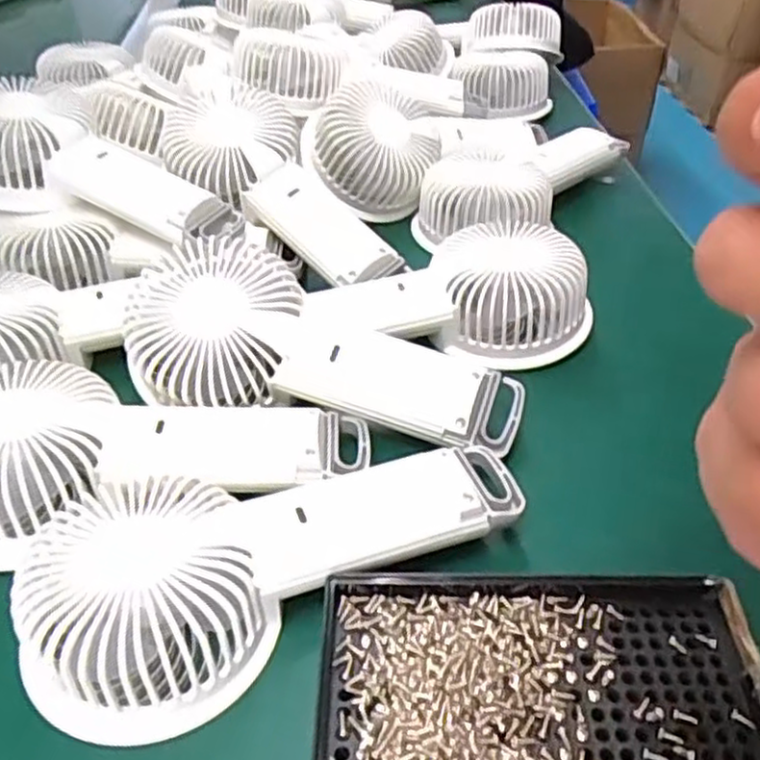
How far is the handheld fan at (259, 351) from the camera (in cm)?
32.9
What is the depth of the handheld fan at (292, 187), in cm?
43.0
